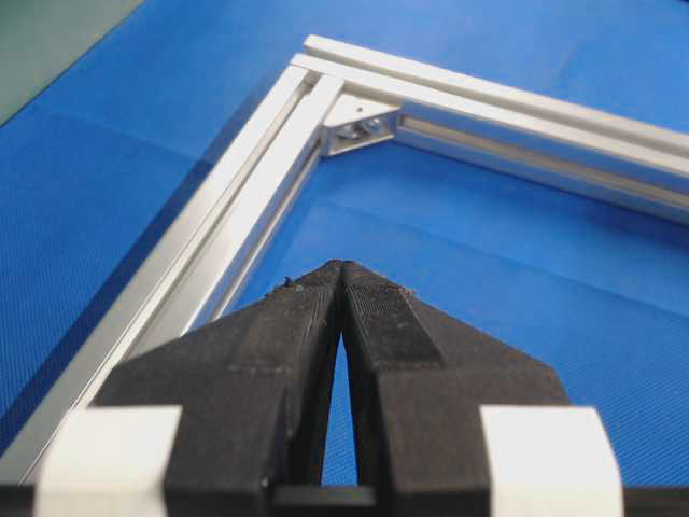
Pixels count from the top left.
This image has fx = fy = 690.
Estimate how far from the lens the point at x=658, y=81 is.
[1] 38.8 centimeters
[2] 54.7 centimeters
[1]
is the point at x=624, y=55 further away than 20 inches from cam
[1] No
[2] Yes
[1]
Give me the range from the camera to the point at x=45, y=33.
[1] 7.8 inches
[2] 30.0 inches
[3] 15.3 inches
[3]
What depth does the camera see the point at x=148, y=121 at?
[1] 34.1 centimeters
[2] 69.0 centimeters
[1]
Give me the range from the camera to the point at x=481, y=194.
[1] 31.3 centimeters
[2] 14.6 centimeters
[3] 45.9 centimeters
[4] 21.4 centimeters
[1]
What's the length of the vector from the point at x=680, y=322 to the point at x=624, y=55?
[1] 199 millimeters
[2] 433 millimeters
[1]
